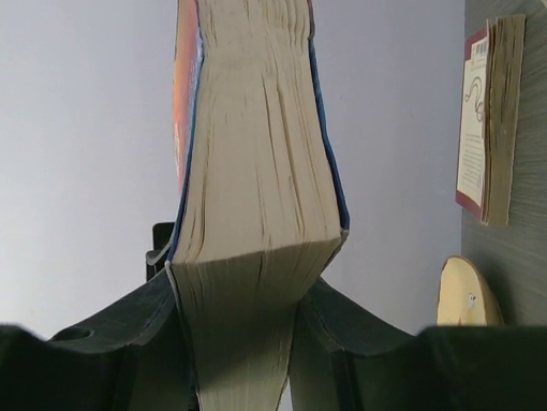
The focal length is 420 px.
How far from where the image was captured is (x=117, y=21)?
0.67 meters

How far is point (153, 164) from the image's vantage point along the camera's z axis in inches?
26.78

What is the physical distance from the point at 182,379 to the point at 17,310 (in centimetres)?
77.7

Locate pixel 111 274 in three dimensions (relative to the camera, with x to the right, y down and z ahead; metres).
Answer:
(-0.280, 0.118, 0.705)

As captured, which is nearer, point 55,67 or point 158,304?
point 158,304

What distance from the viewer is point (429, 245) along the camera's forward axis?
64.1cm

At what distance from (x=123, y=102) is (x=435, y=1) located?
497 millimetres

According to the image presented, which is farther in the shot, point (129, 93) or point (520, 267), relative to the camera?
point (129, 93)

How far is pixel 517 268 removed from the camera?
0.41m

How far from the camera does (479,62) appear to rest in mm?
450

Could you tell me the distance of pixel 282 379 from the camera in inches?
4.89

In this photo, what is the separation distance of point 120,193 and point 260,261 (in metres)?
0.66

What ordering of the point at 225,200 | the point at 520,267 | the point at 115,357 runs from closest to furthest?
the point at 115,357 < the point at 225,200 < the point at 520,267

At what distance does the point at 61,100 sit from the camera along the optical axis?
685 millimetres

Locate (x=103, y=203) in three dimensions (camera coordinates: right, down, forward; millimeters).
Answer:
(-288, -4, 695)

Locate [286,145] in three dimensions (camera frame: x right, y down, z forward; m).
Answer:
(0.003, -0.012, 0.086)

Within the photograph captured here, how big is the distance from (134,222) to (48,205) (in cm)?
16.0

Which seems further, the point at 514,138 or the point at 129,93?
the point at 129,93

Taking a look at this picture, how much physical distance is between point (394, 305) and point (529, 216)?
1.028ft

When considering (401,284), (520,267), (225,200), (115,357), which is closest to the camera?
(115,357)

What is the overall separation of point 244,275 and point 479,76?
450mm

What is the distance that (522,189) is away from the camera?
1.300 feet

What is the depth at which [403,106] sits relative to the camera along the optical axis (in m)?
0.63
